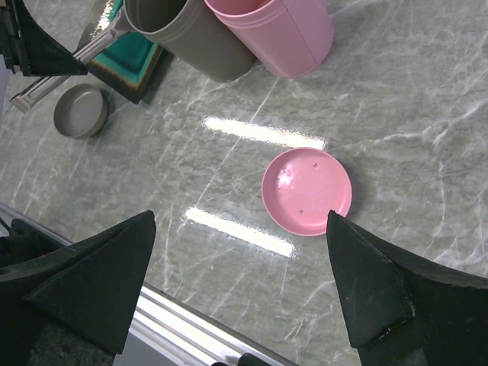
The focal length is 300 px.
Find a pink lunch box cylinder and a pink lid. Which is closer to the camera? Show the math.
Pink lunch box cylinder: at (288, 33), depth ≈ 31.2 cm
Pink lid: at (306, 183), depth ≈ 38.9 cm
Depths: 31.2 < 38.9
Closer: pink lunch box cylinder
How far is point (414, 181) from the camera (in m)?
0.35
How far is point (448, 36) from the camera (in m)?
0.34
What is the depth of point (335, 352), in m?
0.37
